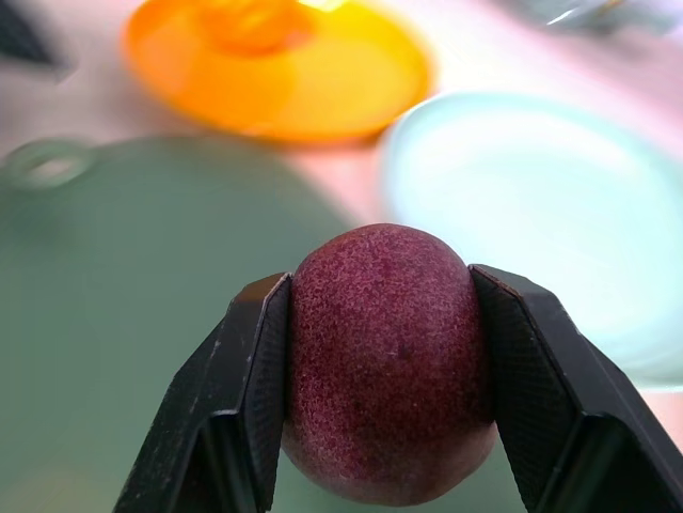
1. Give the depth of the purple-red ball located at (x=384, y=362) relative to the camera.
about 7.9 centimetres
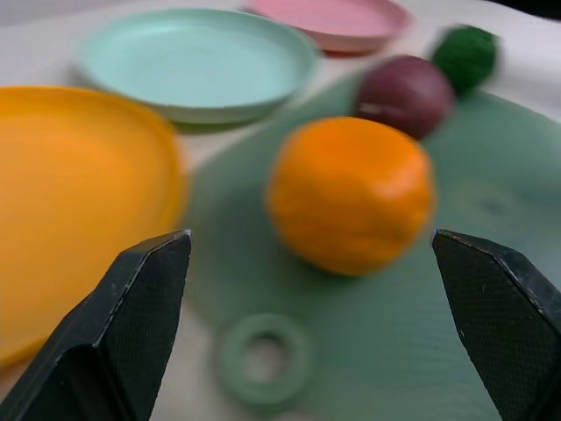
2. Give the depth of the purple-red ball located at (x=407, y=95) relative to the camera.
about 20.4 centimetres
